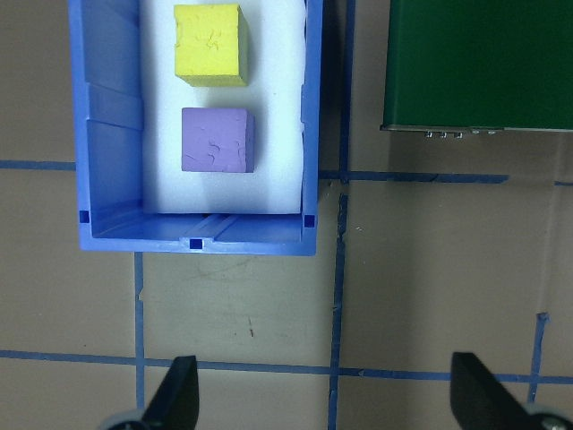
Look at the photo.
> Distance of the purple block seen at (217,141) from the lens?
It's roughly 383 mm from the lens.
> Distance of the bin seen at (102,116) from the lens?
It's roughly 364 mm from the lens.
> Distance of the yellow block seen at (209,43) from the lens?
It's roughly 372 mm from the lens.
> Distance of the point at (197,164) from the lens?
It's roughly 385 mm from the lens.
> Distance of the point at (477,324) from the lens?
It's roughly 491 mm from the lens.
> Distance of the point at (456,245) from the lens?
It's roughly 479 mm from the lens.
